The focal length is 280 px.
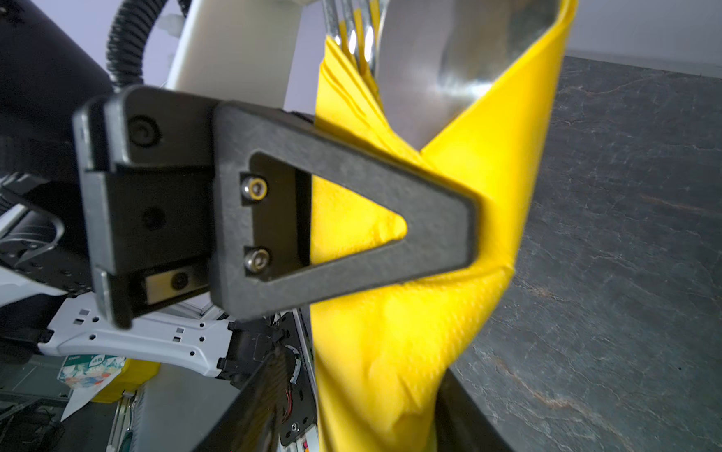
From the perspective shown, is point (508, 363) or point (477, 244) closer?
point (477, 244)

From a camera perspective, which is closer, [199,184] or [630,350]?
[199,184]

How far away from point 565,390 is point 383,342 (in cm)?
34.2

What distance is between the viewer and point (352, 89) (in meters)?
0.075

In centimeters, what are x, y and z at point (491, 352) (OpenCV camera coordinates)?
(16.3, 14.7, 36.3)

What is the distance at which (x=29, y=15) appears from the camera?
101mm

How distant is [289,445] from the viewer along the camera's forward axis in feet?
1.459

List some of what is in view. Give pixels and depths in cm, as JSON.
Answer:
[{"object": "spoon", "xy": [457, 40], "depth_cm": 5.8}]

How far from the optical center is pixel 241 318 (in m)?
0.091

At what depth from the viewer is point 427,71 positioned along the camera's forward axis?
63 mm

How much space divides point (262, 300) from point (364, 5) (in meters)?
0.084

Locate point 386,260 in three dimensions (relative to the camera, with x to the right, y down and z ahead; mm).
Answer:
(6, 8, 70)

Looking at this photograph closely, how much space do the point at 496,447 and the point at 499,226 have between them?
4.2cm

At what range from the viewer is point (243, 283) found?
88 millimetres

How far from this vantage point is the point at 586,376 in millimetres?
309

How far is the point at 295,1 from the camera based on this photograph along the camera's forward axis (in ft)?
0.319

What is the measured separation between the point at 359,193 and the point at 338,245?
0.022 m
